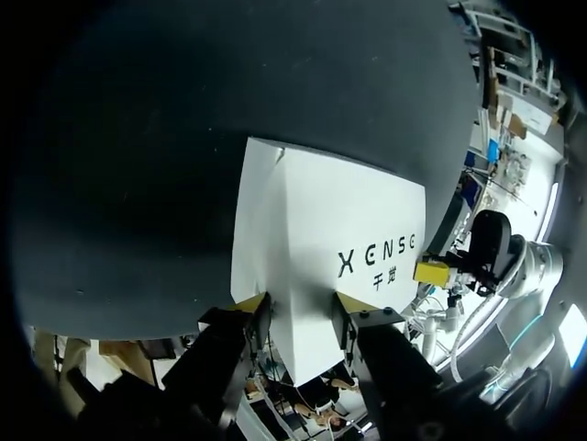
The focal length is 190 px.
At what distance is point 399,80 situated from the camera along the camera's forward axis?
0.15 m

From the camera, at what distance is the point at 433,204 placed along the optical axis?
0.38m

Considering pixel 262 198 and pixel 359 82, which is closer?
pixel 262 198

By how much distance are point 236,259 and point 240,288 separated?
2.3 centimetres

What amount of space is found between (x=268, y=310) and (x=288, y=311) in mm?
14

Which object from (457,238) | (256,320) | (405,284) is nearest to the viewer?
(256,320)

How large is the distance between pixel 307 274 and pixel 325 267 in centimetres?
1.2

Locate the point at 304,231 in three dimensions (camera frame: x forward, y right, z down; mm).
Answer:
(98, 1, 2)

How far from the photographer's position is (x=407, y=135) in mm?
201

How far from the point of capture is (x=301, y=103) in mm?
117

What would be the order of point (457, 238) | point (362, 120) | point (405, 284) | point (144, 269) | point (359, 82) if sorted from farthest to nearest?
point (457, 238) → point (405, 284) → point (362, 120) → point (359, 82) → point (144, 269)

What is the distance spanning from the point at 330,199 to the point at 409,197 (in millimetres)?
115

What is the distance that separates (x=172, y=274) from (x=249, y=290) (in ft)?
0.21

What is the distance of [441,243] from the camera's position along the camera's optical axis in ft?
2.90

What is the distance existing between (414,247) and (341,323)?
0.15 metres

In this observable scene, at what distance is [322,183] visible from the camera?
10.1 centimetres

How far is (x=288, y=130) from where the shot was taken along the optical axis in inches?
4.84

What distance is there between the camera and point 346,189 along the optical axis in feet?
0.37

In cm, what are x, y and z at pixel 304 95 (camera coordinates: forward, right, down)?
(11.4, 0.2, -9.4)

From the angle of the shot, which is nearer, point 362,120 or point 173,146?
point 173,146

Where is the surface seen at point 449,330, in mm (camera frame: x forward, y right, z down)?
(855, 975, 679)

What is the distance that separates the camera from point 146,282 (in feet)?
0.37

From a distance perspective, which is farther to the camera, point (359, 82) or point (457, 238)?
point (457, 238)
